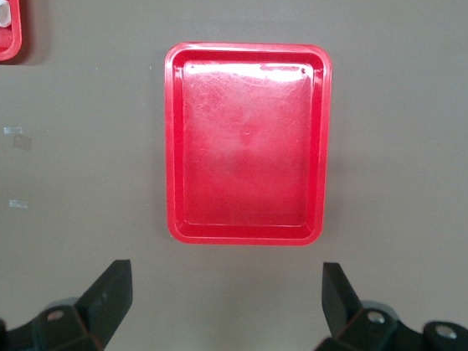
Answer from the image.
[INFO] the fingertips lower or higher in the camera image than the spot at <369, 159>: lower
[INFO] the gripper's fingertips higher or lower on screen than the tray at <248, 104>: lower
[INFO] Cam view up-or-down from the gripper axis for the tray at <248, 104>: up
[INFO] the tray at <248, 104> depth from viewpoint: 54.9 cm
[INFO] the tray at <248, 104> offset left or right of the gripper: 0.9 cm to the right
